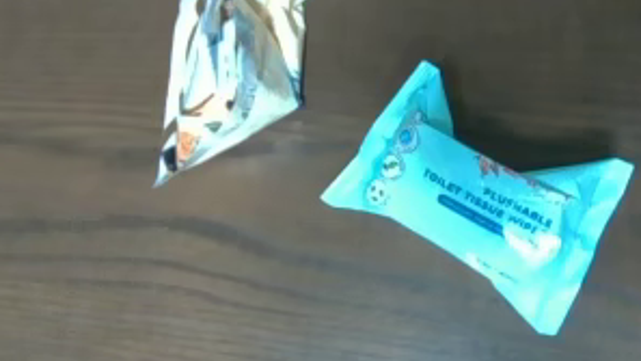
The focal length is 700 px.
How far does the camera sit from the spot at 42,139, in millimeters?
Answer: About 446 millimeters.
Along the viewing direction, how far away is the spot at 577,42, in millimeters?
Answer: Estimated at 358 millimeters.
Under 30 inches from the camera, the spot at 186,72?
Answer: Yes
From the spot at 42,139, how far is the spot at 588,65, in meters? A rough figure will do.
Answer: Straight line: 0.33 meters.
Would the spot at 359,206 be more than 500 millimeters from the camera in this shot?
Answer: No
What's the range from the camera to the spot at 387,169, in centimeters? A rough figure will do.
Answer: About 33 centimeters from the camera.
